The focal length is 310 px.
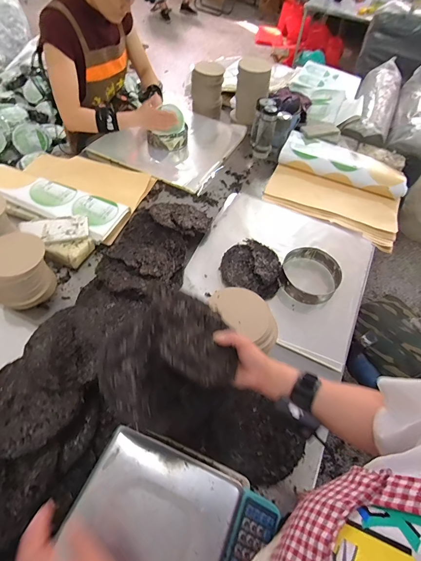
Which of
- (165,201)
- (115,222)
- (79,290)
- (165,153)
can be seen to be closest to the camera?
(79,290)

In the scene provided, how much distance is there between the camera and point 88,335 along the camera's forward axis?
663 millimetres

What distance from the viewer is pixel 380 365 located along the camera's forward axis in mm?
999

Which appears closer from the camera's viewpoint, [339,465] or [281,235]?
[339,465]

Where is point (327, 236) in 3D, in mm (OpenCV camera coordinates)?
(398, -150, 1060)

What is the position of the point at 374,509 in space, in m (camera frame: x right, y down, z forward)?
(0.128, 0.179, 0.244)

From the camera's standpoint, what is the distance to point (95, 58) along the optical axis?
1.120 meters

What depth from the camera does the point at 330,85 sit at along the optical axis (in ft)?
5.365

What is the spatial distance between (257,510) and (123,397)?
300 millimetres

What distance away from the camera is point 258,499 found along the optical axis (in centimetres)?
52.4

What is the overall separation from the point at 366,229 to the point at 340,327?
0.416m

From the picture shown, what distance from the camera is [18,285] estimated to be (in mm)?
721

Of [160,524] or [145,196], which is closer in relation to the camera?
[160,524]

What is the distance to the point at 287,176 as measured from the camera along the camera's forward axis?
122.7 cm

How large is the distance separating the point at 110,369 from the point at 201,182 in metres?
0.869

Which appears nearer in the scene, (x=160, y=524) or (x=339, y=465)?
(x=160, y=524)

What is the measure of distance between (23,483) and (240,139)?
1344 mm

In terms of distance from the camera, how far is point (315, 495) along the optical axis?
11.61 inches

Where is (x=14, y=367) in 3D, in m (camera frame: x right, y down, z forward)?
(-0.408, 0.181, 0.649)

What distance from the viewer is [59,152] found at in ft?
4.480

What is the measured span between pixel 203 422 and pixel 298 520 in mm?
409

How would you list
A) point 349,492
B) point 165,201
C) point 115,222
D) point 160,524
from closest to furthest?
point 349,492 < point 160,524 < point 115,222 < point 165,201

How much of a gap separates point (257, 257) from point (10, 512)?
78.8cm
